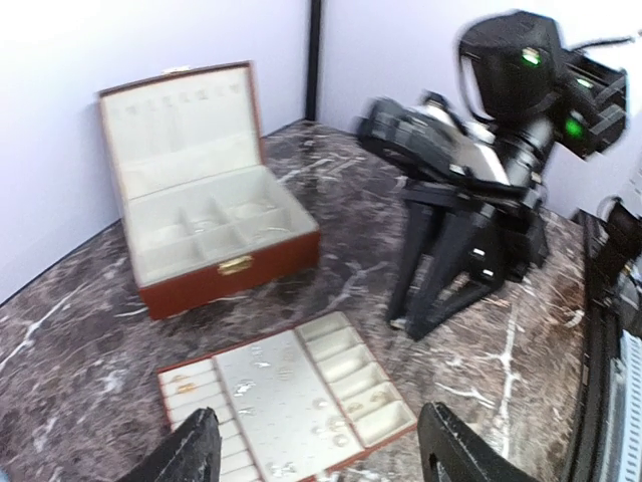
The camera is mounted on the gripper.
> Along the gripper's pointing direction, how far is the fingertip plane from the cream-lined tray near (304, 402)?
14.7 centimeters more.
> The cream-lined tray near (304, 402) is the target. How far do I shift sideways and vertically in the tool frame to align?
You'd move 1.1 centimeters left and 16.7 centimeters down.
